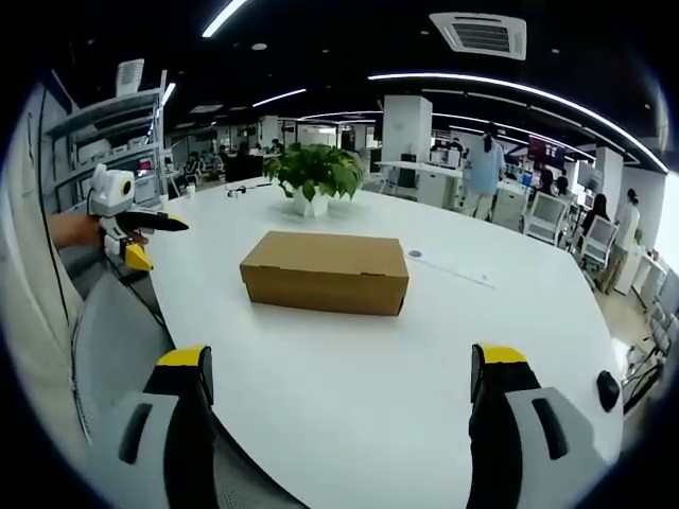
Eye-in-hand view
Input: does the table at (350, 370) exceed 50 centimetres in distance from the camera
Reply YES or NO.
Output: NO
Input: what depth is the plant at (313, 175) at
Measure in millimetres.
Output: About 760 millimetres.
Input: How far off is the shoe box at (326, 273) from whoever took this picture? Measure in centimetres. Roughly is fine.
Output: 36 centimetres or so.
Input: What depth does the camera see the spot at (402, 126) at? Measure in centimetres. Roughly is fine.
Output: About 489 centimetres from the camera.
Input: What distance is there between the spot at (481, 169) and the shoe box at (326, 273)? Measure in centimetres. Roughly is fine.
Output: Roughly 263 centimetres.
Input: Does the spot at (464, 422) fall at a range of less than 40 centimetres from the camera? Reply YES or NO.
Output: YES
